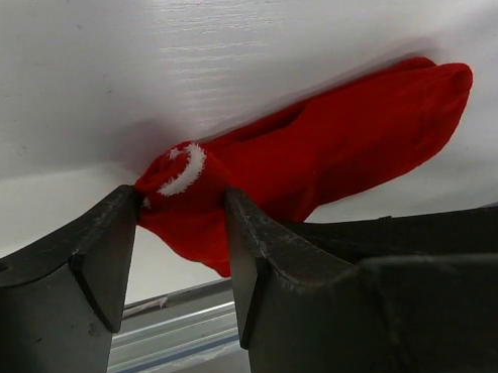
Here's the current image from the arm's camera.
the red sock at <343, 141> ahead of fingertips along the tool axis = 3.8 centimeters
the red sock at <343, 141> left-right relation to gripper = right
